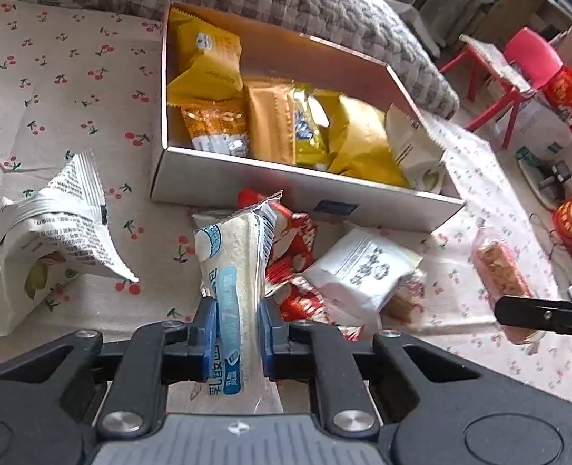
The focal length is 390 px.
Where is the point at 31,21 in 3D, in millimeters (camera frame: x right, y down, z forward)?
(-232, -198, 269)

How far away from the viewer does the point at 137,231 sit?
8.59 inches

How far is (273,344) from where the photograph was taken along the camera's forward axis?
101 millimetres

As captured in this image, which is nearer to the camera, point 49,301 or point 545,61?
point 49,301

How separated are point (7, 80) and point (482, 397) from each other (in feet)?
1.099

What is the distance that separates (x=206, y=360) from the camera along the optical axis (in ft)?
0.300

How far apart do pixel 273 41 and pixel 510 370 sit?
0.382 meters

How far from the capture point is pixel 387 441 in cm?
5.9

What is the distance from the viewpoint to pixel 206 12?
1.025 feet

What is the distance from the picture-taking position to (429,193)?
0.310m

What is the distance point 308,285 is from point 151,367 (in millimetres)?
146

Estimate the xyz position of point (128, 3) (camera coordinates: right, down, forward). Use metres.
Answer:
(-0.153, -0.231, 0.323)

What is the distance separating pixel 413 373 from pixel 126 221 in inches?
7.46

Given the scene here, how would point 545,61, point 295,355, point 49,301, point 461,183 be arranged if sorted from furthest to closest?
point 545,61 → point 461,183 → point 49,301 → point 295,355

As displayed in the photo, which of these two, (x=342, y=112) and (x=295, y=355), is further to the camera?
(x=342, y=112)

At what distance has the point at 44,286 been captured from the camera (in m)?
0.163

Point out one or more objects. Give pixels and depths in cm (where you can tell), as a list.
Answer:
- white-and-blue bread pack (235, 274)
- crumpled grey-white bag (51, 237): 14.3 cm
- white pack (362, 266): 24.4 cm

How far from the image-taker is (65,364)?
72mm
